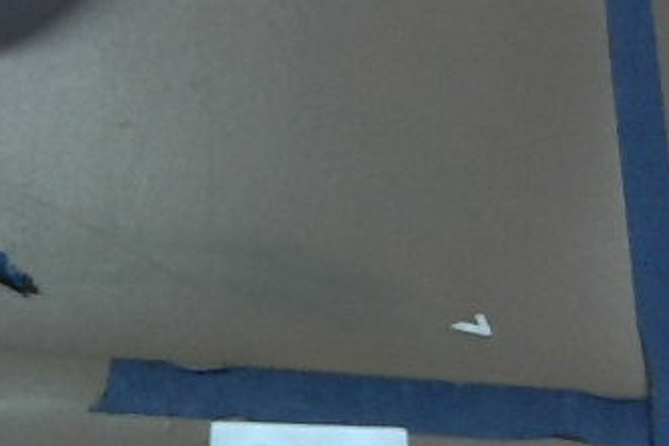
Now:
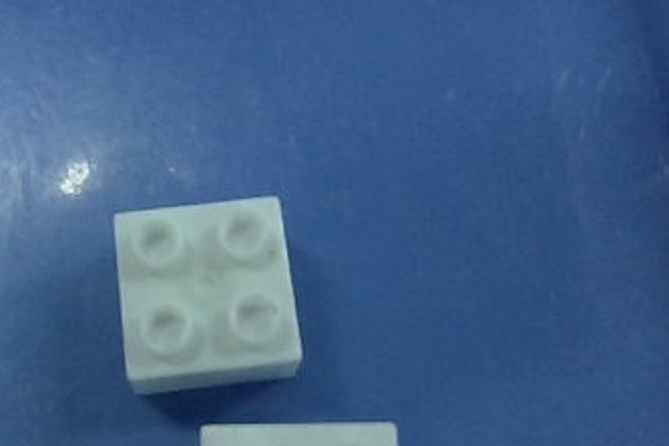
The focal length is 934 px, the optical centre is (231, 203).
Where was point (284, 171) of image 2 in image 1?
out of view
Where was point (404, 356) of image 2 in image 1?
out of view
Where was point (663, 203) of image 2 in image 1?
out of view
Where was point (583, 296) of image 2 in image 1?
out of view
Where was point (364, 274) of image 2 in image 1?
out of view
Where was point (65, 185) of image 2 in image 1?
out of view
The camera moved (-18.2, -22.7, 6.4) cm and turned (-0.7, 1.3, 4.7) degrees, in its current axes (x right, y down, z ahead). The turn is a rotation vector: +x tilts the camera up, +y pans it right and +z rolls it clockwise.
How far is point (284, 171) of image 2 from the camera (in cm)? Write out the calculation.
Match in image 1: out of view, so can't triangulate
Estimated depth ≈ 20.2 cm
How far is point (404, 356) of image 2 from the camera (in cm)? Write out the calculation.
Match in image 1: out of view, so can't triangulate
Estimated depth ≈ 18.9 cm
